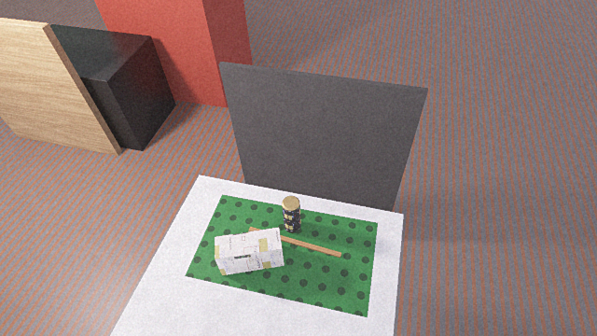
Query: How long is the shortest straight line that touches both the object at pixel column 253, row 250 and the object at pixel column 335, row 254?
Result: 1.4 centimeters.
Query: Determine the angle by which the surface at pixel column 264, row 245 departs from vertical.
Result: 89 degrees.
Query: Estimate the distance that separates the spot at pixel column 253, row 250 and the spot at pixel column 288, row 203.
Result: 16.5 centimeters.
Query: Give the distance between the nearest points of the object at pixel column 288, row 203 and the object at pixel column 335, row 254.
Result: 1.8 centimeters.
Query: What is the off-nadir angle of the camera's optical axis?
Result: 40 degrees.
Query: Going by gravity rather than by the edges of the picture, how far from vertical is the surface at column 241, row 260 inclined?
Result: 0 degrees.
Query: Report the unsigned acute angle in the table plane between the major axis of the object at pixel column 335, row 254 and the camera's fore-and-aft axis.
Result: 70 degrees.
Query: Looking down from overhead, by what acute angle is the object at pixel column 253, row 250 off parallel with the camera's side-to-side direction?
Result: 9 degrees.
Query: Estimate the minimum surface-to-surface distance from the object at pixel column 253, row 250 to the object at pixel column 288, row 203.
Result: 4.7 centimeters.
